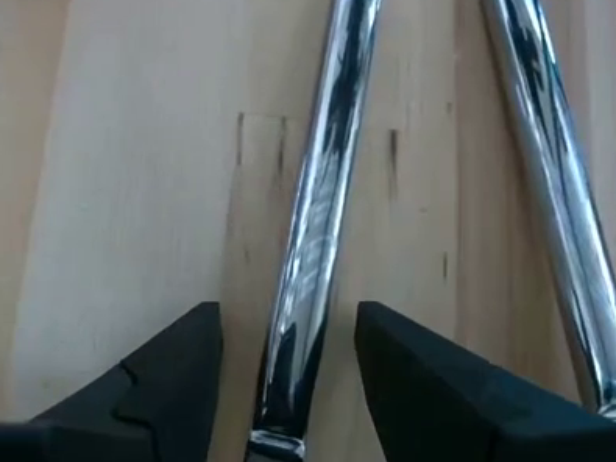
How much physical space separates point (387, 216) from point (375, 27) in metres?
0.04

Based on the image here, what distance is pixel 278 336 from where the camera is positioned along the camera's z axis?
9.5 cm

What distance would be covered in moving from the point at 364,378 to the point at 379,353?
0.037ft

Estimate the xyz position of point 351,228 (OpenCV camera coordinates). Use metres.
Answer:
(0.009, 0.000, 0.108)

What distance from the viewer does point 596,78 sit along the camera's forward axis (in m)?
0.13

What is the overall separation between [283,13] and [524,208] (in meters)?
0.07

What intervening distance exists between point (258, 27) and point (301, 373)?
0.07 metres

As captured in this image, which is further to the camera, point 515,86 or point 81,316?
point 515,86

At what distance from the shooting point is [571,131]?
116 millimetres

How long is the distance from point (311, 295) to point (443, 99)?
0.06m

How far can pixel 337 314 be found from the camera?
0.341 ft

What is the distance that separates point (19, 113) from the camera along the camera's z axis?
98 millimetres

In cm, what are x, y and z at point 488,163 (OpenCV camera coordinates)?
(3.9, -1.5, 11.7)

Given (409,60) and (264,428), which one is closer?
(264,428)

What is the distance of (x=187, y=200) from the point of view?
0.335 feet

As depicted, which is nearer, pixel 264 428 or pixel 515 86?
pixel 264 428

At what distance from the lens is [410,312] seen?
0.351ft

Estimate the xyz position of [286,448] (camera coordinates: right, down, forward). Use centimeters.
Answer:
(-0.4, 3.9, 9.0)

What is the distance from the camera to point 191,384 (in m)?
0.07

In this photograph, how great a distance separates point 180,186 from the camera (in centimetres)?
10.2

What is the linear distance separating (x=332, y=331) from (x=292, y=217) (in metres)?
0.02
